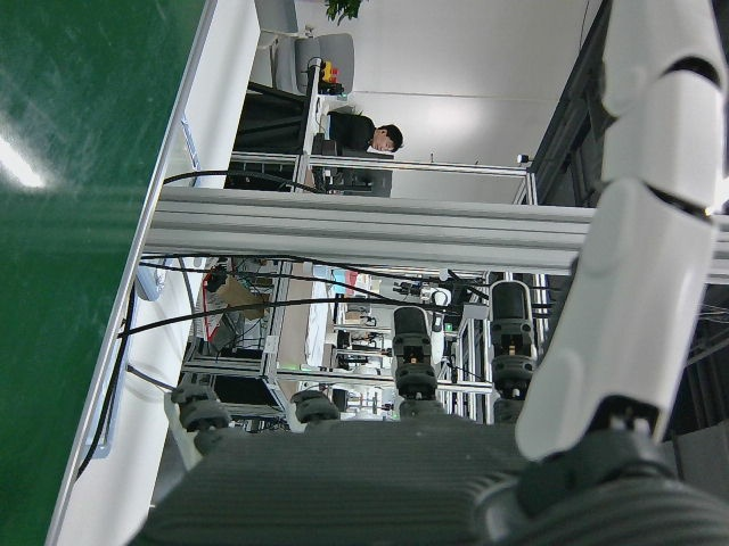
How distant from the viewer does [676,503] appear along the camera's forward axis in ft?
0.31

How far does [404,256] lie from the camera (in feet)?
1.62

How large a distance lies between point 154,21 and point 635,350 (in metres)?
0.34

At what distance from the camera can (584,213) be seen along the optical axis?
0.49 meters

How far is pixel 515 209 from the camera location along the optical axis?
0.50 m

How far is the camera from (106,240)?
28.9 centimetres

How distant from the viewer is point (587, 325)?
0.11 m

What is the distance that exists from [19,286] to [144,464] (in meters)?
0.89

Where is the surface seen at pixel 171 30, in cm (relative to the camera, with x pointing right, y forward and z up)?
(-13.1, 35.6, 16.7)

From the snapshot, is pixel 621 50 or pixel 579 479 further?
pixel 621 50

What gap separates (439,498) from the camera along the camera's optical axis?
11.0cm

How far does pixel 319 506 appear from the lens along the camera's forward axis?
0.350ft

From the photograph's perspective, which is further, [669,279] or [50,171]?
[50,171]

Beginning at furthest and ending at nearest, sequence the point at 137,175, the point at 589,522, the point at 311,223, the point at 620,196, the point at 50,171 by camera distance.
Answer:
1. the point at 311,223
2. the point at 137,175
3. the point at 50,171
4. the point at 620,196
5. the point at 589,522

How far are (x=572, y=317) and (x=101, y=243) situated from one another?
10.03 inches

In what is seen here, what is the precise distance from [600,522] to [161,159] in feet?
1.13

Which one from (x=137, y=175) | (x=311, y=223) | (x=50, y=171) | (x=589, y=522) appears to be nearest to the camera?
(x=589, y=522)

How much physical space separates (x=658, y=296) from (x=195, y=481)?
0.340ft

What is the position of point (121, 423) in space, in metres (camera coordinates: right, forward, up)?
(-0.416, 0.896, -0.250)

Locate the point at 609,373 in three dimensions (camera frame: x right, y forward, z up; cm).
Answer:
(4.9, 10.5, -1.9)

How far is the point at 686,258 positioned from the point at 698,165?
3.0 centimetres

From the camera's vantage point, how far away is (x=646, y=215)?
4.32 inches

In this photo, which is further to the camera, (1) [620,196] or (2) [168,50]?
(2) [168,50]
